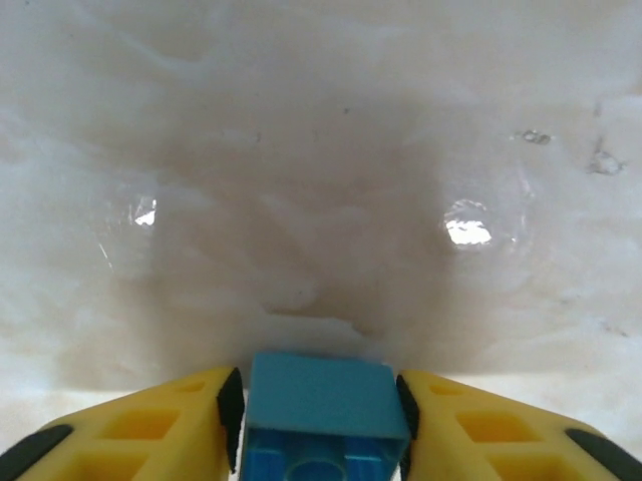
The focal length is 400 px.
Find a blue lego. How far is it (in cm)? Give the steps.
Position in the image: (326, 421)
Edges: (246, 415), (407, 428)
Size in pixels = √((407 − 246)² + (428 − 415)²) = 162 px
True size ≈ 3.2 cm
Distance = focal length × true size / size in pixels = 400 × 3.2 / 162 = 7.9 cm
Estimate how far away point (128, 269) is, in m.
0.082
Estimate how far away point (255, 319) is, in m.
0.089
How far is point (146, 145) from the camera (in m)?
0.070
